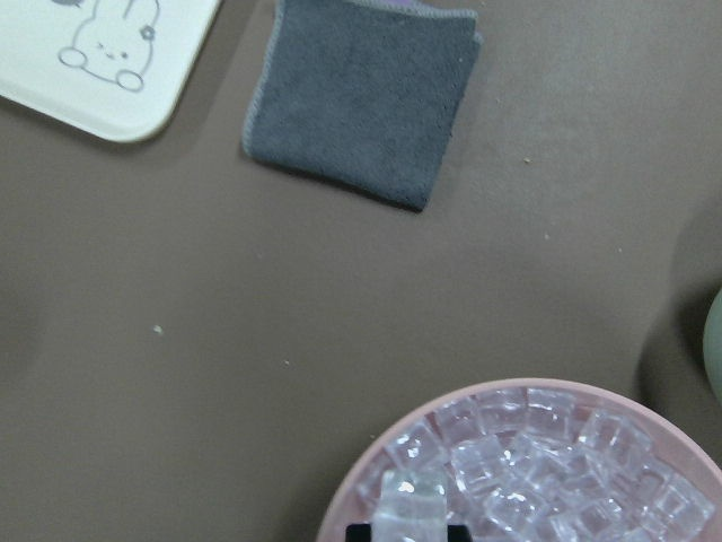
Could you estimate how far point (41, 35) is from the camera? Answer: It's about 0.344 m away.
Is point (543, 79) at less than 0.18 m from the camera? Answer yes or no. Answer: no
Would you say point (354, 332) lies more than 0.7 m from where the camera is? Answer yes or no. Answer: no
